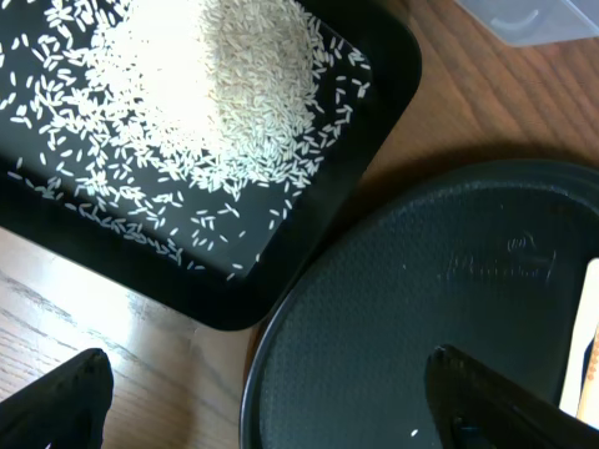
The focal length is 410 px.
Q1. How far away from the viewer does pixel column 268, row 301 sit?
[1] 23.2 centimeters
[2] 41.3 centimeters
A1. 1

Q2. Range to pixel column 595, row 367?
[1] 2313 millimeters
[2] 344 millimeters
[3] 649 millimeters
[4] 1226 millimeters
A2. 2

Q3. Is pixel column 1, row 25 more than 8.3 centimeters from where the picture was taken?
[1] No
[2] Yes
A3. 2

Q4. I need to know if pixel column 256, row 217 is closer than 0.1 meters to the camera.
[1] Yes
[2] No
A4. 2

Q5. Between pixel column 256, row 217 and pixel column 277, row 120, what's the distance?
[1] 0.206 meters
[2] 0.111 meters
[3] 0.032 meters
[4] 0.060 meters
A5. 4

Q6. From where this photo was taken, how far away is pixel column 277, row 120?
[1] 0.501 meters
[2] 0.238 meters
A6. 2

